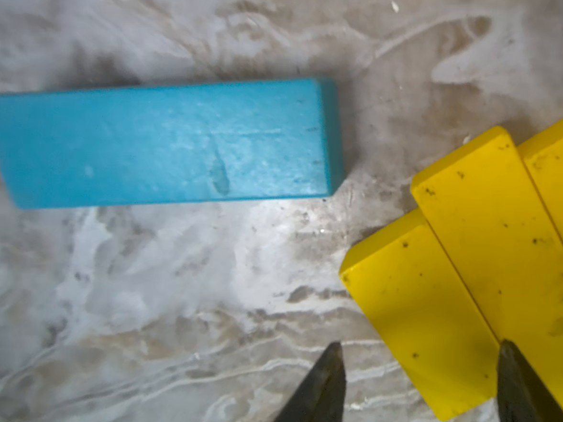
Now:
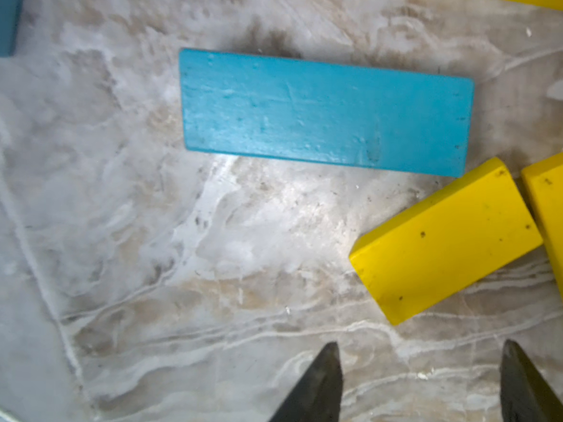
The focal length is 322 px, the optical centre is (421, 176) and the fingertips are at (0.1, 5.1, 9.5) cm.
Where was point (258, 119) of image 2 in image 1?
[83, 166]
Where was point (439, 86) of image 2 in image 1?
[278, 94]
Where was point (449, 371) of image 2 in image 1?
[384, 398]
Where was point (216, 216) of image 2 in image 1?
[96, 268]
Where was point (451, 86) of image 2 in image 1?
[292, 92]
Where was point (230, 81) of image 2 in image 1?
[42, 126]
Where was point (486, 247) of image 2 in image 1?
[382, 270]
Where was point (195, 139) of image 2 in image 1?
[23, 197]
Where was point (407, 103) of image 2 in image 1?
[248, 121]
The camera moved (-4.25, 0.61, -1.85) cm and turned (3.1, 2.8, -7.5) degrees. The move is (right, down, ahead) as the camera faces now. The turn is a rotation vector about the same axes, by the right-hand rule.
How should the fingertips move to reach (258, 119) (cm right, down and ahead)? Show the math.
Match in image 1: (83, 166)
Lens distortion: small
With the camera's turn undone = (83, 166) rotated by (-3.1, -2.8, 7.5) degrees = (53, 136)
Disparity in x = 53 - 258 = -205 px
Pixels from centre = 53 - 421 = -368 px
Depth = (focal length * move right - pixels from centre * move ahead) / disparity = (322 * (-4.25) - (-368) * (-1.85)) / (-205) = (-1368.5 - 680.8) / (-205) = -2049.3 / (-205) = 10.0 cm
Right of the camera = (x - centre x) * depth / focal length = (258 - 421) * 10.0 / 322 = -5.1 cm
Down from the camera = (y - centre y) * depth / focal length = (119 - 176) * 10.0 / 322 = -1.8 cm
Offset = (right, down, depth) - fingertips = (-5.1, -1.8, 10.0) - (0.1, 5.1, 9.5) = (-5.2, -6.9, 0.5) cm
Would the fingertips close on that exact spot? no
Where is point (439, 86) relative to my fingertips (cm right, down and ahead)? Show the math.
Match in image 1: (278, 94)
Lens distortion: small
With the camera's turn undone = (278, 94) rotated by (-3.1, -2.8, 7.5) degrees = (272, 92)
Disparity in x = 272 - 439 = -167 px
Pixels from centre = 272 - 421 = -149 px
Depth = (focal length * move right - pixels from centre * move ahead) / disparity = (322 * (-4.25) - (-149) * (-1.85)) / (-167) = (-1368.5 - 275.65) / (-167) = -1644.15 / (-167) = 9.8 cm
Right of the camera: about 0.5 cm
Down from the camera: about -2.6 cm
Offset = (right, down, depth) - fingertips = (0.5, -2.6, 9.8) - (0.1, 5.1, 9.5) = (0.4, -7.7, 0.3) cm
Would the fingertips close on that exact spot? no
